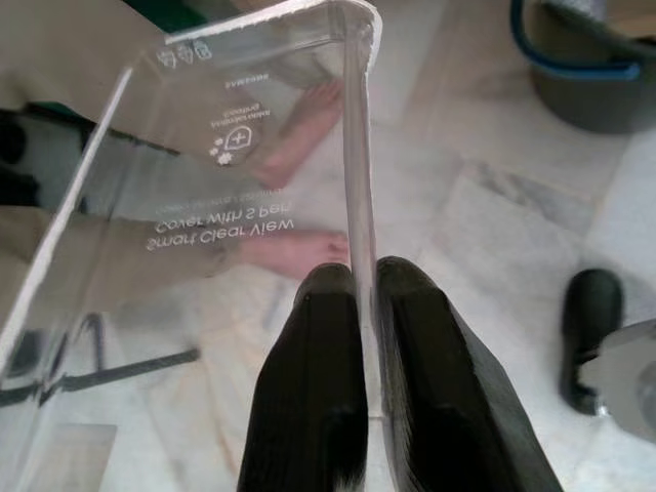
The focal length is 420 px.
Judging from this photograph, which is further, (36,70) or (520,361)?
(520,361)

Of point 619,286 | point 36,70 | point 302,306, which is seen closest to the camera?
point 302,306

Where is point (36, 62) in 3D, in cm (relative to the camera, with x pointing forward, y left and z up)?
(29.8, 20.9, 12.9)

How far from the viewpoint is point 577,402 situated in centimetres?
57.2

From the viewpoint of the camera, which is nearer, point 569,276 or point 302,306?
point 302,306

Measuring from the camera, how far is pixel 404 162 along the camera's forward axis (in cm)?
71.1

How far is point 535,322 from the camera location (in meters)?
0.610

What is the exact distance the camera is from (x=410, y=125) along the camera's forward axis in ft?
2.354

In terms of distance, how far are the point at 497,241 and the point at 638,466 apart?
13.55 inches

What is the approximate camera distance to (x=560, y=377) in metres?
0.590

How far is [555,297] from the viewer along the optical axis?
0.606 m

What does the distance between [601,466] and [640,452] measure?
0.168 ft

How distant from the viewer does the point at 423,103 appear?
28.16 inches

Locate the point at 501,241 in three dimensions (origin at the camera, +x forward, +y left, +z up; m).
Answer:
(0.640, -0.263, 0.004)

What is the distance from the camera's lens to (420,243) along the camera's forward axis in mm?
682

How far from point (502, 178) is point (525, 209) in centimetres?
5.9

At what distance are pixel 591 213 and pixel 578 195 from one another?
32 millimetres

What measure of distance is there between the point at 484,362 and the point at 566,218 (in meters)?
0.640

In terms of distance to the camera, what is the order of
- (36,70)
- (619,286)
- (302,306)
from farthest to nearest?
1. (619,286)
2. (36,70)
3. (302,306)

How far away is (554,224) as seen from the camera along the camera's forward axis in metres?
0.619

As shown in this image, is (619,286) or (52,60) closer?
(52,60)

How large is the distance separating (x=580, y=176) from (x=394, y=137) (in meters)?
0.294

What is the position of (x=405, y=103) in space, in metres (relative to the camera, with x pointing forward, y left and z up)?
(0.726, -0.131, 0.245)
